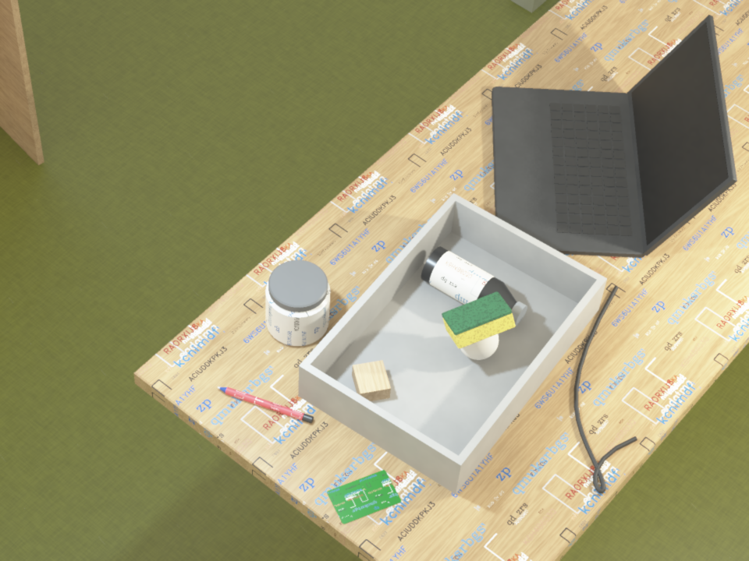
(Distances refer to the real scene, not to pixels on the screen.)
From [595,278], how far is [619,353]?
11.3cm

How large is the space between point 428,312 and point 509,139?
0.354 m

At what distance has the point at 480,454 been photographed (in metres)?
2.211

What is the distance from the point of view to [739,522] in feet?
9.744

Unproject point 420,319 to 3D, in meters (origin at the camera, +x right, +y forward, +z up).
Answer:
(0.066, 2.372, -0.055)

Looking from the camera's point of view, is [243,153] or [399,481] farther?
[243,153]

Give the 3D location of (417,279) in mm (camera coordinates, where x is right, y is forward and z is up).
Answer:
(62, 2414, 2)

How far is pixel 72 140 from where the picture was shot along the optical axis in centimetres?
343.4

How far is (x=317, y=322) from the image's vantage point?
90.53 inches

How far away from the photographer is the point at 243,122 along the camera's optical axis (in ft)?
11.443

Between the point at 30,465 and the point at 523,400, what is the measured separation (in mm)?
1087

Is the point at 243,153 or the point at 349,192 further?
the point at 243,153

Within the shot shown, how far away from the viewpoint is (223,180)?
133.45 inches

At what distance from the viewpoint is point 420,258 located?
240.7cm

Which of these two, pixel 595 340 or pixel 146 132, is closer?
pixel 595 340

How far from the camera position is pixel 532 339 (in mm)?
2360

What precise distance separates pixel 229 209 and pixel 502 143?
918mm
